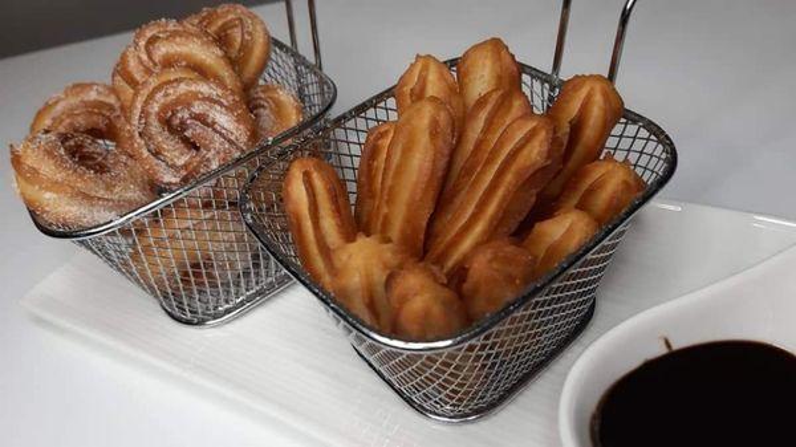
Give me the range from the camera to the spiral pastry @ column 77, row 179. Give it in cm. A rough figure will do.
46
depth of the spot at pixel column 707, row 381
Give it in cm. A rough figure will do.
41
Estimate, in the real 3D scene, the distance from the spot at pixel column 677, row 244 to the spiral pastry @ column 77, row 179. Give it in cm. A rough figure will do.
24
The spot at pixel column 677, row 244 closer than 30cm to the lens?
no
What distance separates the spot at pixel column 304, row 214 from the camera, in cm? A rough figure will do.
43
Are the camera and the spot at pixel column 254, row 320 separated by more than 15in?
yes
